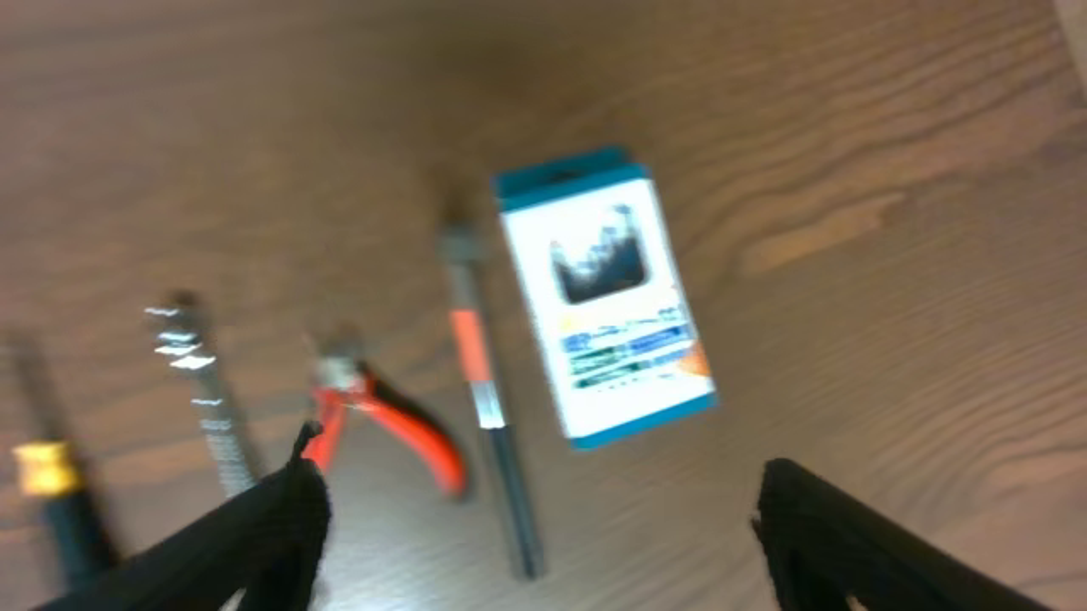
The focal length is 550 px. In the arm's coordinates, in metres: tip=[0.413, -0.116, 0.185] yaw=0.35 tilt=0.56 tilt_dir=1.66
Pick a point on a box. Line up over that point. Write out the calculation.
Box: at (583, 221)
Spot straight below the gripper: (481, 411)
Error right in the image ≈ 0.049 m
Error up in the image ≈ 0.096 m
Image right, in the arm's axes = (cos(yaw), sin(yaw)) = (cos(0.35), sin(0.35)) = (0.939, 0.343)
Image up, in the arm's axes = (-sin(yaw), cos(yaw)) = (-0.343, 0.939)
Move = error right × image right + error up × image up = 0.049 × (0.939, 0.343) + 0.096 × (-0.343, 0.939) = (0.013, 0.107) m
Target = tip + move = (0.413, -0.116) + (0.013, 0.107) = (0.426, -0.009) m
Length of the move = √(0.013² + 0.107²) = 0.108 m
Lined up before moving (within 0.02 m)? 0.108 ≥ 0.02, so no
